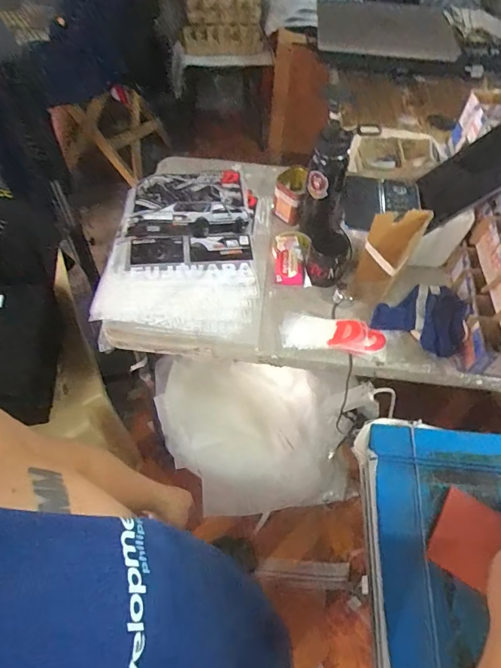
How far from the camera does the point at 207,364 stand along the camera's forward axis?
4.083 feet

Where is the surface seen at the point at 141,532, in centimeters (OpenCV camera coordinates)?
(-7.7, 14.0, 31.4)

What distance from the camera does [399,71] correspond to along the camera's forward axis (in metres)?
1.651

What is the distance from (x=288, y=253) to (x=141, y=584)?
2.717ft

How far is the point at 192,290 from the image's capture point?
3.153 feet

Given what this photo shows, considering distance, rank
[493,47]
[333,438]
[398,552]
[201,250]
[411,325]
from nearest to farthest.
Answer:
[398,552] < [411,325] < [201,250] < [333,438] < [493,47]

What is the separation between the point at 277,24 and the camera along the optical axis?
244.4 cm

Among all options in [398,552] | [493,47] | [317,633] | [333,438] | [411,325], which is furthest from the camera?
[493,47]

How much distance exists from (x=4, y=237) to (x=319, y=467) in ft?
3.180

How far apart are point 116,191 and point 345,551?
2.145 m

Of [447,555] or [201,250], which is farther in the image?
[201,250]

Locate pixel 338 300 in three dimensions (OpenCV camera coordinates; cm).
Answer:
(19.2, -7.3, 96.4)

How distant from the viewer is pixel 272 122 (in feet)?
8.508

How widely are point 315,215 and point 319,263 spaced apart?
0.549 feet

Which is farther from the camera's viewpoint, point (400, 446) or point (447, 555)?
point (400, 446)

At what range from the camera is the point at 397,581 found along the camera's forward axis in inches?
19.65

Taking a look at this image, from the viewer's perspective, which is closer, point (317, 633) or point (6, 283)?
point (6, 283)

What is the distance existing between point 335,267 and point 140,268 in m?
0.432

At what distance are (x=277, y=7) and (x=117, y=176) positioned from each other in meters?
1.262

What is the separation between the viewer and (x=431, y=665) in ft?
1.472

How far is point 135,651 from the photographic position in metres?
0.258

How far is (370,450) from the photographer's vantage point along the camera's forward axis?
584 mm

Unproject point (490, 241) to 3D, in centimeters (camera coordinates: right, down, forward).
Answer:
(49.3, -19.1, 90.8)
